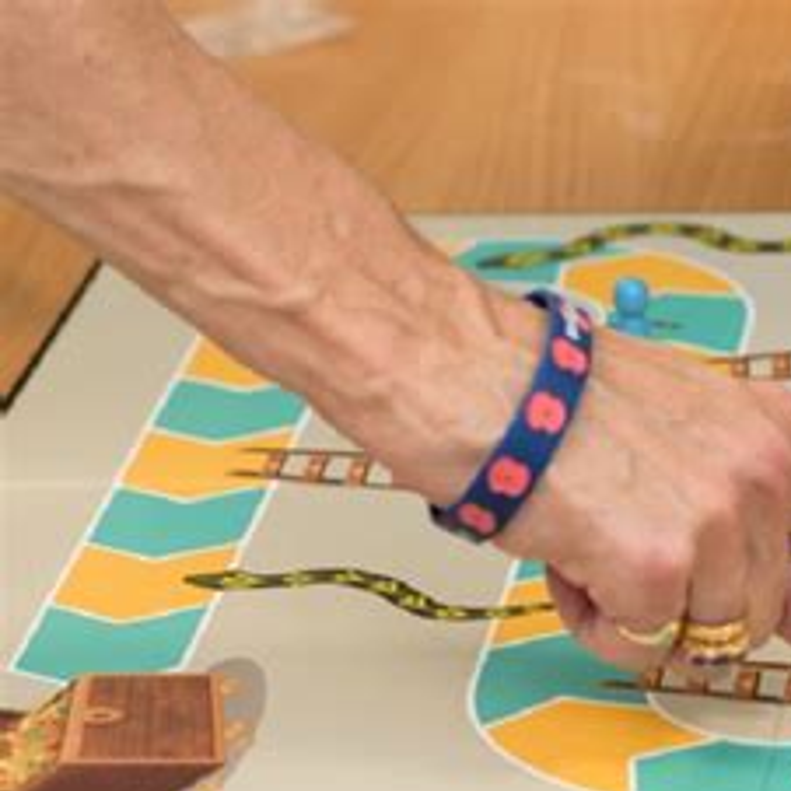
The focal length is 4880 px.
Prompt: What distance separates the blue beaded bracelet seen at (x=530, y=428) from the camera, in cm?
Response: Roughly 112.9 centimetres

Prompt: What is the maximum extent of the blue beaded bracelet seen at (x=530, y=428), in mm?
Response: Roughly 59 millimetres

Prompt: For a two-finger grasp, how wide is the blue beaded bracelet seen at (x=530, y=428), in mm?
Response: Roughly 12 millimetres

